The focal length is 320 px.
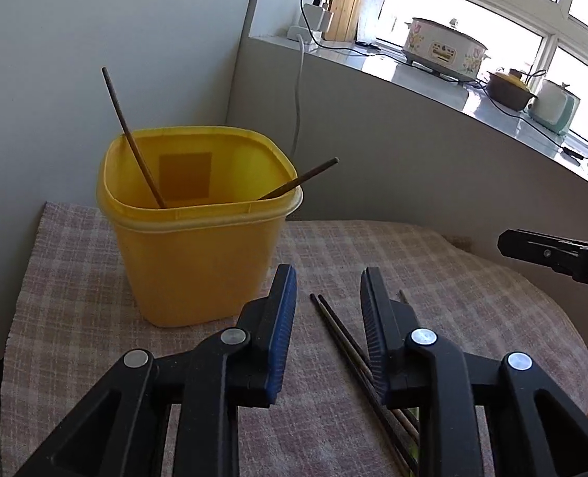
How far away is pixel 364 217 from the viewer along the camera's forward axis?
0.570 meters

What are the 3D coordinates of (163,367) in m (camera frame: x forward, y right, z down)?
(0.077, -0.035, 0.035)

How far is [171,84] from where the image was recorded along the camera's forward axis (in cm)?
40.2

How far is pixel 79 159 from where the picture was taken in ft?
1.051

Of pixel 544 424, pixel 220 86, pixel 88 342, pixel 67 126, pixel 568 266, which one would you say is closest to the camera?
pixel 544 424

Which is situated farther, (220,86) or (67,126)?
(220,86)

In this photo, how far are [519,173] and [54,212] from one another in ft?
2.140

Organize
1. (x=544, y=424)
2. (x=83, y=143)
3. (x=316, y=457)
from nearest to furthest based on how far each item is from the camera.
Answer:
(x=544, y=424) → (x=316, y=457) → (x=83, y=143)

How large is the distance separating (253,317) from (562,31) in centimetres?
134.0

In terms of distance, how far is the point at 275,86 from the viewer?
507 millimetres

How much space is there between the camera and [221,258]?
220mm

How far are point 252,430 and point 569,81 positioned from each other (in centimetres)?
140.1

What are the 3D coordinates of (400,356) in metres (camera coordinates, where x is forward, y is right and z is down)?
(0.074, 0.026, 0.031)

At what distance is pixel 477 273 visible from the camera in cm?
41.2

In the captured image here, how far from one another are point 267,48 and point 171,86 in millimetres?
184

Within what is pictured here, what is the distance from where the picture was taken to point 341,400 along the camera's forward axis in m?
0.252

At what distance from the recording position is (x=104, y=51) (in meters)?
0.269

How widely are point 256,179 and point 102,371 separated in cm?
22.0

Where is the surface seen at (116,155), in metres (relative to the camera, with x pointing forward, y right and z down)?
(0.215, -0.139, -0.059)

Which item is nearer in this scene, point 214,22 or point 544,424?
point 544,424

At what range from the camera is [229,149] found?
28.0 cm

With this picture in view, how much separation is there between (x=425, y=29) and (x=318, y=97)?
21.42 inches

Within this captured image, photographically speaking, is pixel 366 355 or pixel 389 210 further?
pixel 389 210
